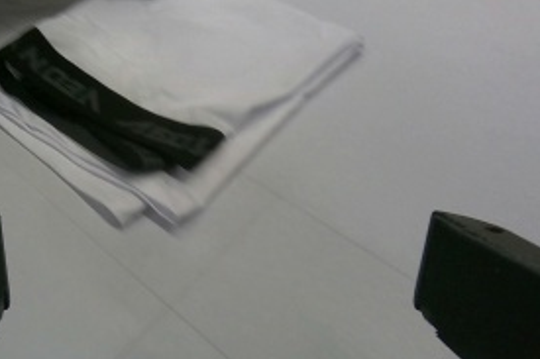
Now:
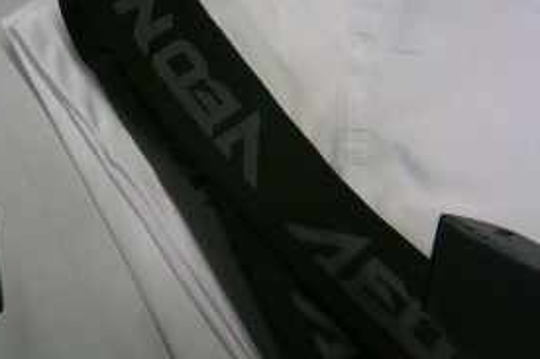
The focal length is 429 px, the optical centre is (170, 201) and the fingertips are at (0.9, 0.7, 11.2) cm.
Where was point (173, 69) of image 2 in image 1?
[52, 78]
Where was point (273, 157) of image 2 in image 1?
[105, 102]
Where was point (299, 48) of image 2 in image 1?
[110, 64]
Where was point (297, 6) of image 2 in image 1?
[106, 50]
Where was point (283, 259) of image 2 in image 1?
[116, 132]
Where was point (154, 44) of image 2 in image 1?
[40, 69]
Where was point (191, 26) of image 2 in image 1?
[56, 61]
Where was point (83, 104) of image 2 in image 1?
[12, 109]
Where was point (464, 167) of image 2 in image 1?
[191, 90]
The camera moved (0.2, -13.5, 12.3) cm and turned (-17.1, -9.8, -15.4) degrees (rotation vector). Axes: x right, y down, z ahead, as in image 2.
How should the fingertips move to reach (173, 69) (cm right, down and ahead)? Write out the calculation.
Match in image 1: (52, 78)
Lens distortion: small
With the camera's turn undone = (52, 78) rotated by (17.1, 9.8, 15.4) degrees = (175, -93)
Disparity in y = -93 − 69 = -162 px
Pixels from centre = -93 − 201 = -294 px
Depth = (focal length × move down − pixels from centre × move ahead) ÷ disparity = (429 × (-13.5) − (-294) × 12.3) ÷ (-162) = (-5791.5 − (-3616.2)) ÷ (-162) = -2175.3 ÷ (-162) = 13.4 cm
Right of the camera = (x − centre x) × depth ÷ focal length = (173 − 170) × 13.4 ÷ 429 = 0.1 cm
Down from the camera = (y − centre y) × depth ÷ focal length = (69 − 201) × 13.4 ÷ 429 = -4.1 cm
Offset = (right, down, depth) − fingertips = (0.1, -4.1, 13.4) − (0.9, 0.7, 11.2) = (-0.8, -4.8, 2.2) cm
Is that point where the fingertips would close? no
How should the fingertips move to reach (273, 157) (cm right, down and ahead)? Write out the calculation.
Match in image 1: (105, 102)
Lens distortion: small
With the camera's turn undone = (105, 102) rotated by (17.1, 9.8, 15.4) degrees = (226, -51)
Disparity in y = -51 − 157 = -208 px
Pixels from centre = -51 − 201 = -252 px
Depth = (focal length × move down − pixels from centre × move ahead) ÷ disparity = (429 × (-13.5) − (-252) × 12.3) ÷ (-208) = (-5791.5 − (-3099.6)) ÷ (-208) = -2691.9 ÷ (-208) = 12.9 cm
Right of the camera = (x − centre x) × depth ÷ focal length = (273 − 170) × 12.9 ÷ 429 = 3.1 cm
Down from the camera = (y − centre y) × depth ÷ focal length = (157 − 201) × 12.9 ÷ 429 = -1.3 cm
Offset = (right, down, depth) − fingertips = (3.1, -1.3, 12.9) − (0.9, 0.7, 11.2) = (2.2, -2.0, 1.7) cm
Is that point where the fingertips would close? no
